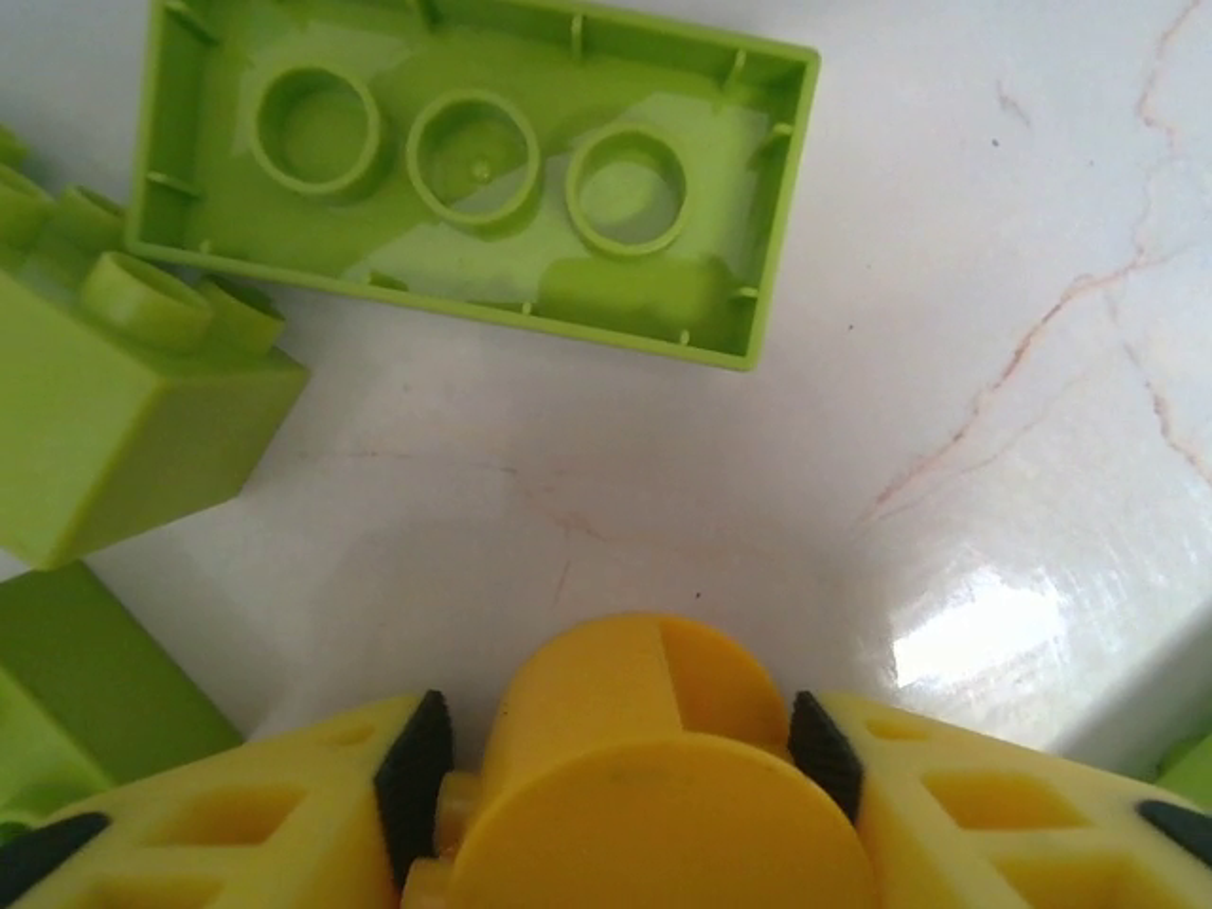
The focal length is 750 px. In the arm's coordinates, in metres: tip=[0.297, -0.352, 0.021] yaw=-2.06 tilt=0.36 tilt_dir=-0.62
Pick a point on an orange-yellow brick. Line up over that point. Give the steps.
Orange-yellow brick: at (644, 834)
Where the gripper would land: (619, 730)
Offset right in the picture ≈ 0.001 m
Offset up in the picture ≈ 0.007 m, ignoring height (the point only appears below the landing spot because of the viewpoint)
Picture right, in the arm's axes = (cos(yaw), sin(yaw)) = (cos(-2.06), sin(-2.06)) = (-0.470, -0.883)
Picture up, in the arm's axes = (-sin(yaw), cos(yaw)) = (0.883, -0.470)
Move = offset right × picture right + offset up × picture up = 0.001 × (-0.470, -0.883) + 0.007 × (0.883, -0.470) = (0.006, -0.004) m
Target = tip + move = (0.297, -0.352) + (0.006, -0.004) = (0.303, -0.356) m
Length of the move = √(0.006² + (-0.004)²) = 0.007 m
Lined up already (within 0.02 m)? 0.007 < 0.02, so yes
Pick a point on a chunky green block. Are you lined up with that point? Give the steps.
Chunky green block: at (114, 398)
Where the gripper would land: (619, 730)
Offset right in the picture ≈ -0.043 m
Offset up in the picture ≈ 0.042 m
Picture right, in the arm's axes = (cos(yaw), sin(yaw)) = (cos(-2.06), sin(-2.06)) = (-0.470, -0.883)
Picture up, in the arm's axes = (-sin(yaw), cos(yaw)) = (0.883, -0.470)
Move = offset right × picture right + offset up × picture up = -0.043 × (-0.470, -0.883) + 0.042 × (0.883, -0.470) = (0.057, 0.018) m
Target = tip + move = (0.297, -0.352) + (0.057, 0.018) = (0.354, -0.334) m
Length of the move = √(0.057² + 0.018²) = 0.060 m
Lined up (within 0.02 m)? 0.060 ≥ 0.02, so no
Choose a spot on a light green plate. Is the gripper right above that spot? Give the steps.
Light green plate: at (474, 171)
Where the gripper would land: (619, 730)
Offset right in the picture ≈ -0.015 m
Offset up in the picture ≈ 0.067 m
Picture right, in the arm's axes = (cos(yaw), sin(yaw)) = (cos(-2.06), sin(-2.06)) = (-0.470, -0.883)
Picture up, in the arm's axes = (-sin(yaw), cos(yaw)) = (0.883, -0.470)
Move = offset right × picture right + offset up × picture up = -0.015 × (-0.470, -0.883) + 0.067 × (0.883, -0.470) = (0.066, -0.018) m
Target = tip + move = (0.297, -0.352) + (0.066, -0.018) = (0.363, -0.370) m
Length of the move = √(0.066² + (-0.018)²) = 0.068 m
Lined up (within 0.02 m)? 0.068 ≥ 0.02, so no
